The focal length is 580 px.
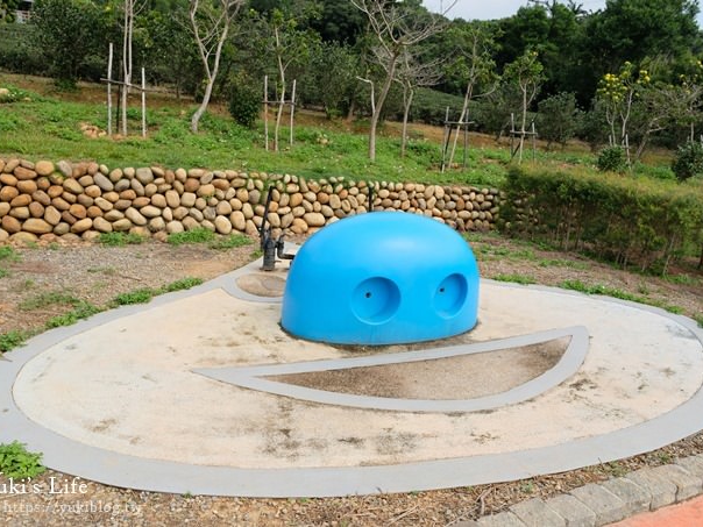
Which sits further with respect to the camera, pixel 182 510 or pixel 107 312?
pixel 107 312

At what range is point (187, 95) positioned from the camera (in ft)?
74.1

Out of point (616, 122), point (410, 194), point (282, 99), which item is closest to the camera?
point (410, 194)

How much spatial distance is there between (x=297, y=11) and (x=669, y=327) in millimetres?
29201

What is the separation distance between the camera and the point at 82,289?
278 inches

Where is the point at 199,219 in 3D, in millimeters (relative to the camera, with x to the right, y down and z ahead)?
(-2710, -789, 10506)

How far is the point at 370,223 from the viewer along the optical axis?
5.94 m

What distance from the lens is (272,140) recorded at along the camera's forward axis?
17013 millimetres

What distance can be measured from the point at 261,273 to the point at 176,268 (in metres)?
1.21

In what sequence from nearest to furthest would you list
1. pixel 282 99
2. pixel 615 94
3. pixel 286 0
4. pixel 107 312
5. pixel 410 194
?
pixel 107 312 < pixel 410 194 < pixel 282 99 < pixel 615 94 < pixel 286 0

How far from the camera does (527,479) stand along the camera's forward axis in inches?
140

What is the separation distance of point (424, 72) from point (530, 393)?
1777cm

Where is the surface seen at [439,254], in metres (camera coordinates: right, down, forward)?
(0.87, -0.09, 5.77)

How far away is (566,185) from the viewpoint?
11.0 m

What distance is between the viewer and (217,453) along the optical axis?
373 cm

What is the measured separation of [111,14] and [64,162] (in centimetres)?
1035

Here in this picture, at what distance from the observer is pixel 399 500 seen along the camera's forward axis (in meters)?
3.32

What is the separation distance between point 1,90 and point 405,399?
16.5 m

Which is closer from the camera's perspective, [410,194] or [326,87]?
[410,194]

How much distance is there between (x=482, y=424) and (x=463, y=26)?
19265 millimetres

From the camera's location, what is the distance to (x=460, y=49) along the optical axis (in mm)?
21161

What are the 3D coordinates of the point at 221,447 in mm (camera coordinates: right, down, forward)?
(-838, 1190, 3801)
